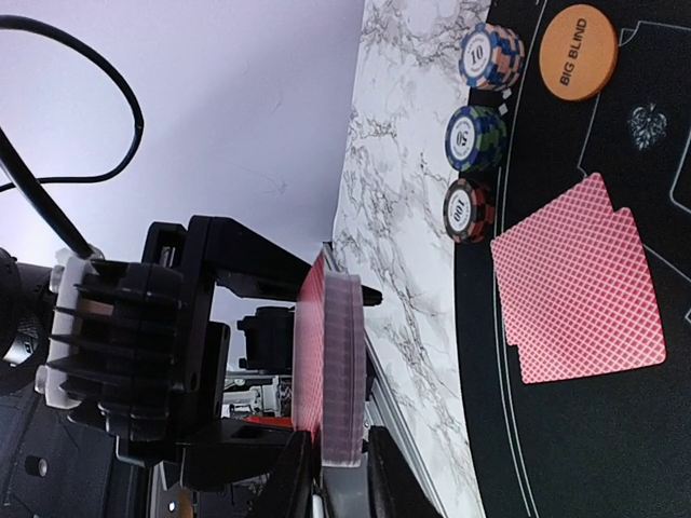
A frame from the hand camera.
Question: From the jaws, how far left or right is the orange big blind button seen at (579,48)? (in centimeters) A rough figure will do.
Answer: right by 11

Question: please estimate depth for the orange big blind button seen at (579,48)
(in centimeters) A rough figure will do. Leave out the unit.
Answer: 13

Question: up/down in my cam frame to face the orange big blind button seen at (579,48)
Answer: up

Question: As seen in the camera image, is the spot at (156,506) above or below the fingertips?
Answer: below

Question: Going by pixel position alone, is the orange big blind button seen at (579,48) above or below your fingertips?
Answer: above

